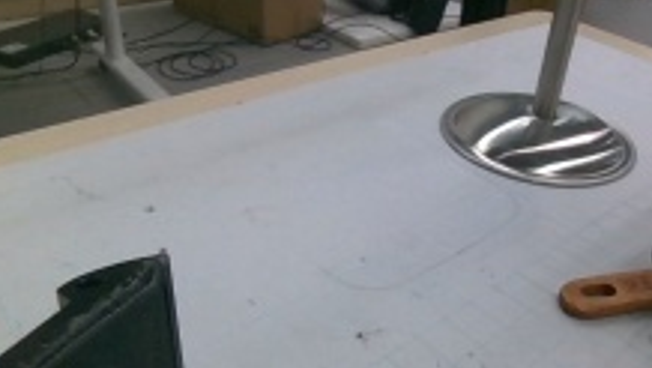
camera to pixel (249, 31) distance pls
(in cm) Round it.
241 centimetres
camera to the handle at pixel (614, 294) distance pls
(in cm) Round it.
32 centimetres
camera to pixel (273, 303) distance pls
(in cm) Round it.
32 centimetres
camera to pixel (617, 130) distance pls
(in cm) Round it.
49 centimetres
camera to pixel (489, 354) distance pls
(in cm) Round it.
29 centimetres
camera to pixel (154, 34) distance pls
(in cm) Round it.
244 centimetres
